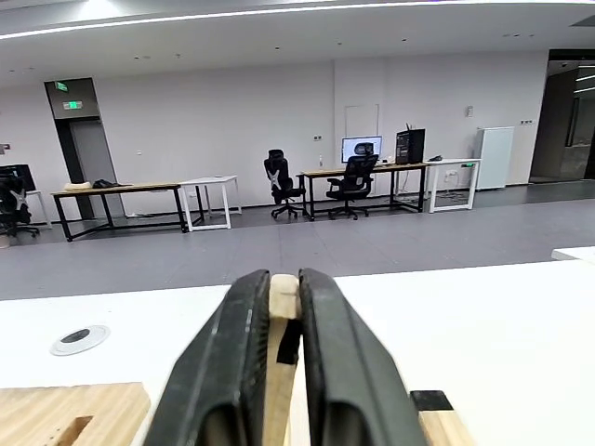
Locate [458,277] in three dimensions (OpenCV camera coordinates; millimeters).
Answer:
(240, 48, 416)

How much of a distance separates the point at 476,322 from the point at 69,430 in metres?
0.368

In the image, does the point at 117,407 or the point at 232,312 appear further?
the point at 117,407

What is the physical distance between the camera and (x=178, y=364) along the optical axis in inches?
2.42

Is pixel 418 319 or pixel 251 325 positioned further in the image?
pixel 418 319

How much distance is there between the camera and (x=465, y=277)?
16.33 inches

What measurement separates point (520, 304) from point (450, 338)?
0.418 ft

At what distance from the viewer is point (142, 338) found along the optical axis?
32.3 centimetres

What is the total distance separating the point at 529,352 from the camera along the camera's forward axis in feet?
0.874

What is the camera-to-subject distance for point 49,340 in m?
0.331

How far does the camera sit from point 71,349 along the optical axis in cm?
31.3

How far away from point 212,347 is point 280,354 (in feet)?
0.098

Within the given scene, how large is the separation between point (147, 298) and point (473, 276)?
48.1 centimetres

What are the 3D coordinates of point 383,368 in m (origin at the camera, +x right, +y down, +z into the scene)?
(0.019, 0.026, 0.060)

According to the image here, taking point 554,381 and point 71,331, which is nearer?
point 554,381

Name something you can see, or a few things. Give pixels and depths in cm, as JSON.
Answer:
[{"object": "crossbar", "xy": [283, 371], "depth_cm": 8.8}]

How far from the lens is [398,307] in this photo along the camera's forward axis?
0.352 meters

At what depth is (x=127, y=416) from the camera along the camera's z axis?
0.588 feet
